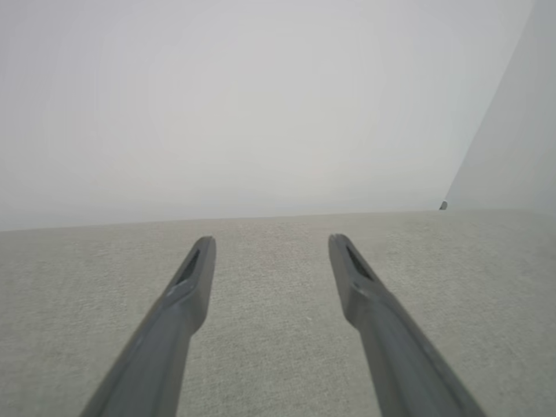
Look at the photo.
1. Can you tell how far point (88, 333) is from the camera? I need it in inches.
8.1
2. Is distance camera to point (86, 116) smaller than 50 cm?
Yes.
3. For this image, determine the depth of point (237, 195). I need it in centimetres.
53.4
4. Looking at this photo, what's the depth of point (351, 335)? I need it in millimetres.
222
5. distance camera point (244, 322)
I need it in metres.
0.224
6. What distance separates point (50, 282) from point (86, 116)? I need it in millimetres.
258
